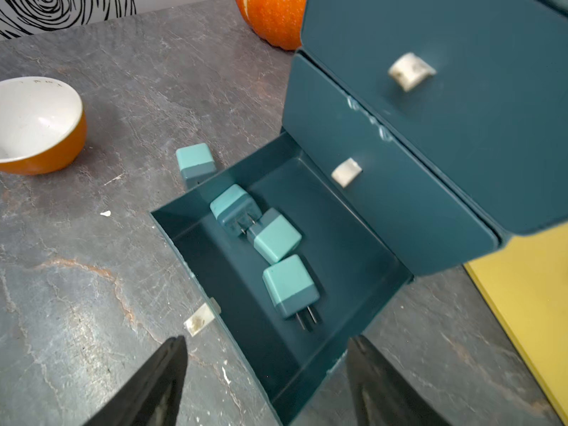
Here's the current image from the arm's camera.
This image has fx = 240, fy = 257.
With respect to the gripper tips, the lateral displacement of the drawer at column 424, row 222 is 10.6 cm right.
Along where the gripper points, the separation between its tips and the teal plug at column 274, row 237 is 14.6 cm.
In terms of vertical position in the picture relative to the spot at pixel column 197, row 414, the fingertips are further up.
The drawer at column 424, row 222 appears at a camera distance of 16.1 cm.
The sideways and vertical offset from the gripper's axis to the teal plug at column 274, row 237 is 0.7 cm right and 4.3 cm down.
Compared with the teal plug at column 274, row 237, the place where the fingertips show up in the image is lower.
